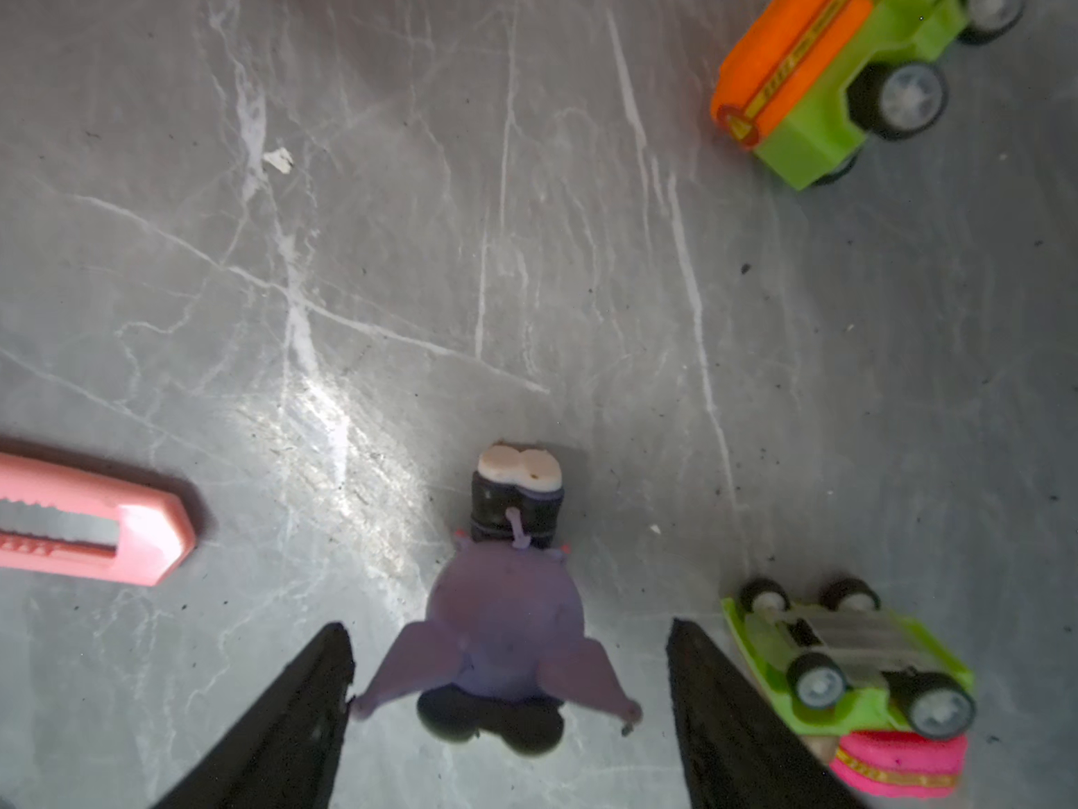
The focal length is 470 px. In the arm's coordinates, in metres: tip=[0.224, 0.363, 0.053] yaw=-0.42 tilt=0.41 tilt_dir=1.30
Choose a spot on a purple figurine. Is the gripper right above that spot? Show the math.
Purple figurine: pixel (498, 657)
Where the gripper would land: (503, 639)
Offset right in the image ≈ -0.001 m
Offset up in the image ≈ -0.003 m
Image right, in the arm's axes = (cos(yaw), sin(yaw)) = (cos(-0.42), sin(-0.42)) = (0.913, -0.408)
Image up, in the arm's axes = (-sin(yaw), cos(yaw)) = (0.408, 0.913)
Move = offset right × image right + offset up × image up = -0.001 × (0.913, -0.408) + (-0.003) × (0.408, 0.913) = (-0.002, -0.002) m
New position = tip + move = (0.224, 0.363) + (-0.002, -0.002) = (0.222, 0.361) m
Length of the move = √((-0.002)² + (-0.002)²) = 0.003 m
Lined up (within 0.02 m)? 0.003 < 0.02, so yes
